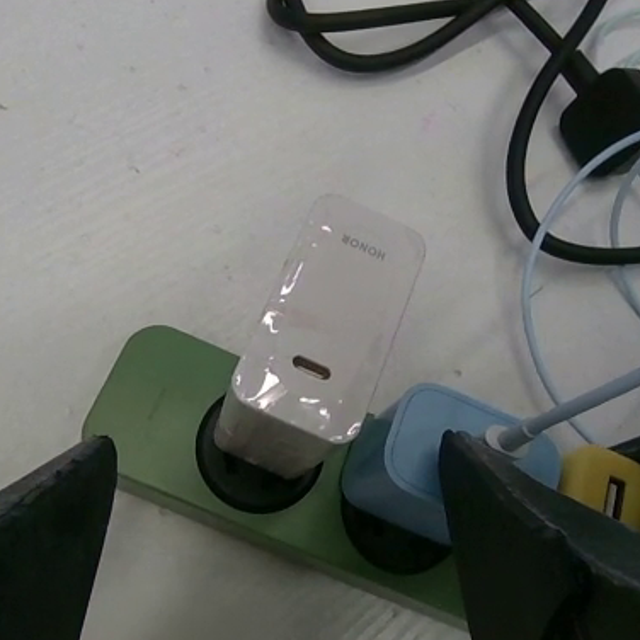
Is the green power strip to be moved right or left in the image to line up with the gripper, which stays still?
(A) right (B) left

A

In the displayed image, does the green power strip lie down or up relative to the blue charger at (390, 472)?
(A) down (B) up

B

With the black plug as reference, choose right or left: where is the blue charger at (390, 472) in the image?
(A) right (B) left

B

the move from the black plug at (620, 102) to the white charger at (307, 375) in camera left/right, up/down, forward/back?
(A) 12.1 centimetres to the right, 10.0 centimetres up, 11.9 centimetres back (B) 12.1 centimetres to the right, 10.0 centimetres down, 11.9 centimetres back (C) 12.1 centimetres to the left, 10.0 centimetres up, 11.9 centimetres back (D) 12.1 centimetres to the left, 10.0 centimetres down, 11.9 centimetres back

D

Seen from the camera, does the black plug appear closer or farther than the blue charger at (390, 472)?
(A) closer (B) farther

B

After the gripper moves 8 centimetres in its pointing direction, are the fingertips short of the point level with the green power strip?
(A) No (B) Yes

A

